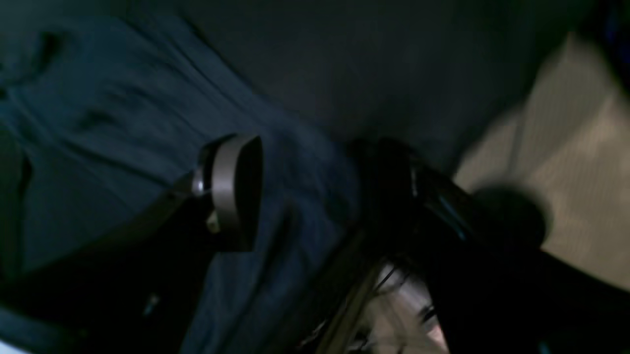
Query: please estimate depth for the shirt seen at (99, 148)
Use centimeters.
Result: 25.9
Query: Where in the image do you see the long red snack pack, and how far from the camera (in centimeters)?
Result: no long red snack pack in this image
